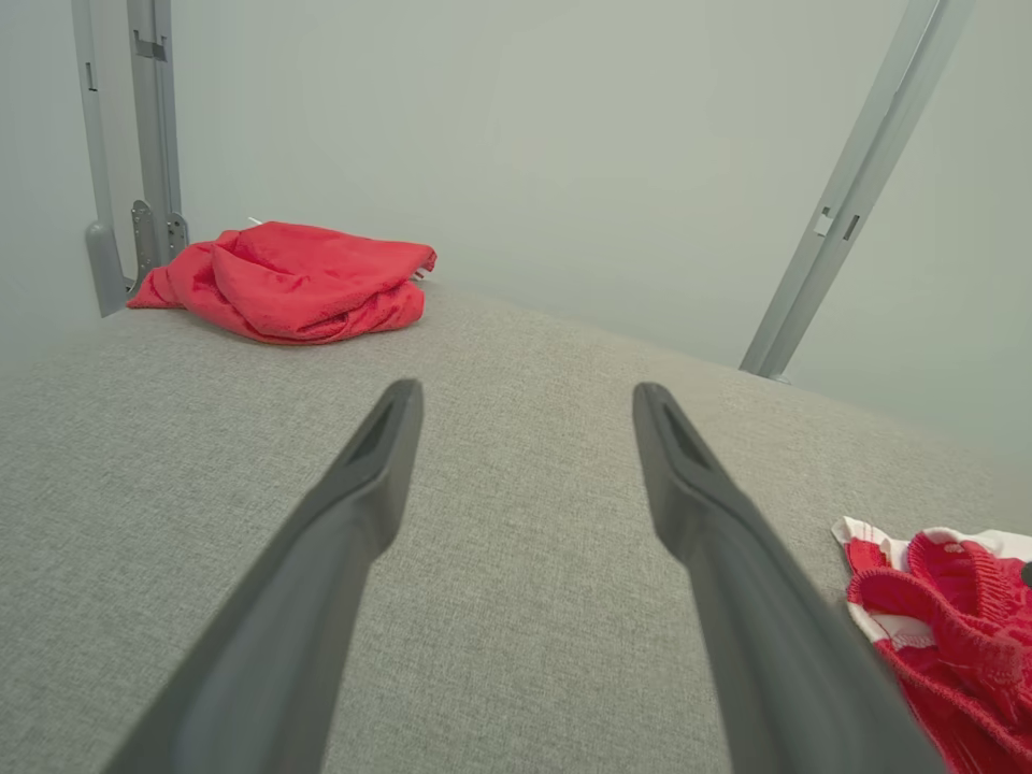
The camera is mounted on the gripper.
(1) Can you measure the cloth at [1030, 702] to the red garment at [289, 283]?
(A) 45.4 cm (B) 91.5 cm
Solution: (A)
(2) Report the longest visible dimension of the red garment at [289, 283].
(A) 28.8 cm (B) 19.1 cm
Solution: (B)
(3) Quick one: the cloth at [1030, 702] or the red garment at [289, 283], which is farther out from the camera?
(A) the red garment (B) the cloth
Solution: (A)
